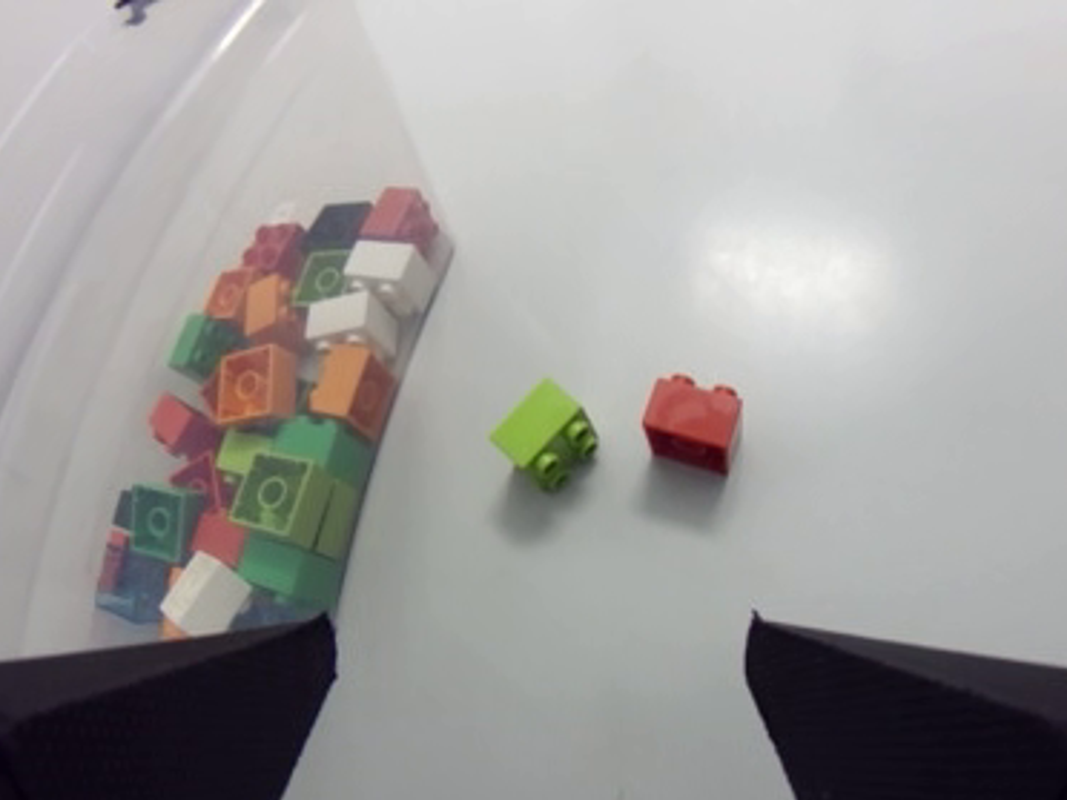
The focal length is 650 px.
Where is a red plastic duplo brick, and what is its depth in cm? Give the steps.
Position in the image: (695, 414)
Edge pixels: (646, 407), (737, 434)
Span in the image = √((737 - 646)² + (434 - 407)²) = 95 px
Actual span ≈ 3.3 cm
Depth = focal length · actual span / span in the image = 650 · 3.3 / 95 = 22.6 cm
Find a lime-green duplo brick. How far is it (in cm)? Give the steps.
Position in the image: (543, 434)
Edge pixels: (518, 466), (579, 405)
Span in the image = √((579 - 518)² + (466 - 405)²) = 86 px
Actual span ≈ 3.1 cm
Depth = focal length · actual span / span in the image = 650 · 3.1 / 86 = 23.4 cm
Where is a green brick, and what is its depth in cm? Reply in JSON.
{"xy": [167, 506], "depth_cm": 16.9}
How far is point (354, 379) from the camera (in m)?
0.256
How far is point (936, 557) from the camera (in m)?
0.208
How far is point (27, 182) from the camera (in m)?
0.211
